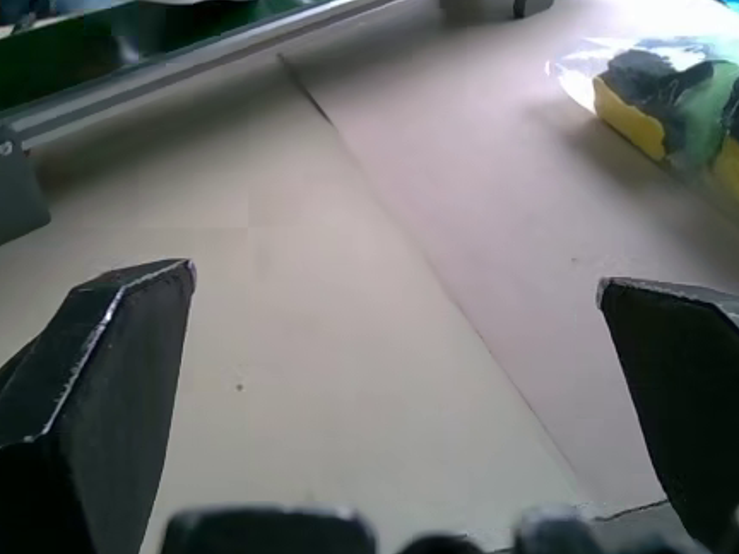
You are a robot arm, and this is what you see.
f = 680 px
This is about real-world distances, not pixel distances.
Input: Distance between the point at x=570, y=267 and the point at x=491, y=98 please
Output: approx. 16.4 centimetres
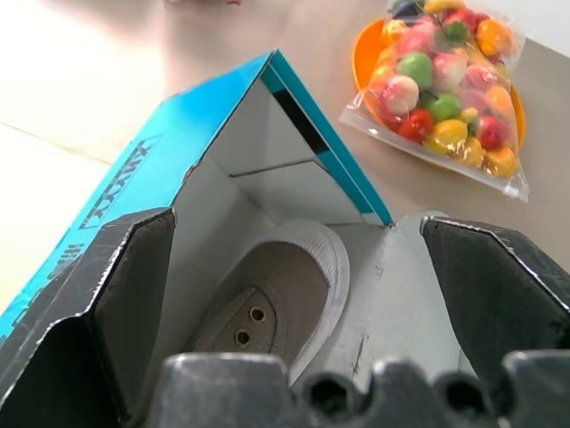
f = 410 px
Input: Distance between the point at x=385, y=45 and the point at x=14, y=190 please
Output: approx. 36.1 centimetres
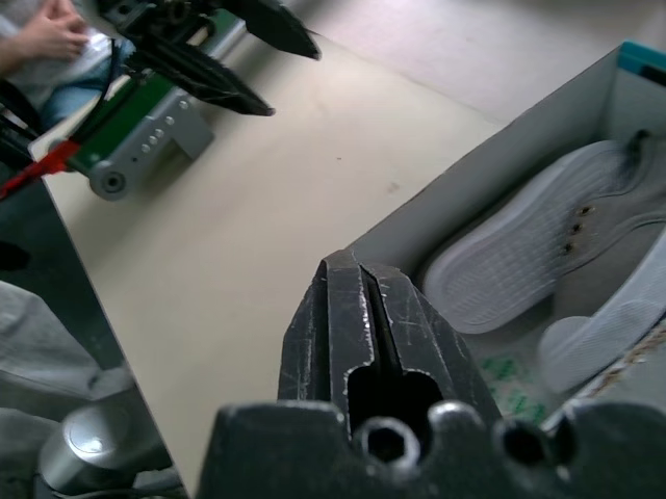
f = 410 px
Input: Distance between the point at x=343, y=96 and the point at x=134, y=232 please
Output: approx. 24.8 centimetres
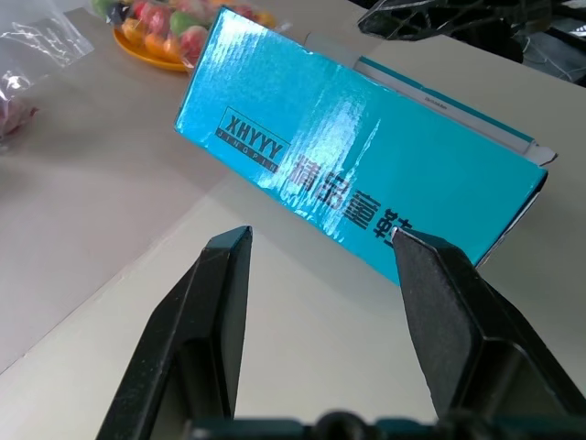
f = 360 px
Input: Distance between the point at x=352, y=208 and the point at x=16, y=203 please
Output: approx. 27.7 centimetres
